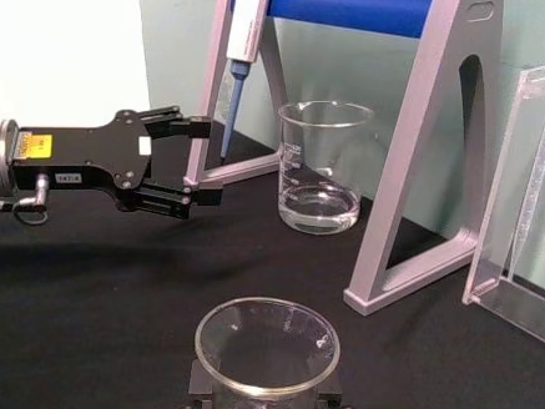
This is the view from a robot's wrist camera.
Input: Depth estimate for pixel (x=77, y=11), please.
A: 953 mm B: 271 mm C: 509 mm
Output: A
Input: In this image, which is closer: pixel (x=231, y=390) or pixel (x=190, y=125)?
A: pixel (x=231, y=390) B: pixel (x=190, y=125)
Output: A
Input: What is the depth value of pixel (x=45, y=264)?
A: 442 mm B: 843 mm
Output: A
Input: So how far away from us is pixel (x=413, y=33) in this picture?
A: 356 mm B: 247 mm
Output: A
Input: I'd like the distance from the camera to pixel (x=510, y=71).
A: 415 mm B: 205 mm C: 839 mm D: 101 mm
Output: A
Input: Tell me how far it is between pixel (x=490, y=80) and pixel (x=190, y=125).
A: 2296 mm B: 1065 mm C: 494 mm D: 229 mm
Output: D
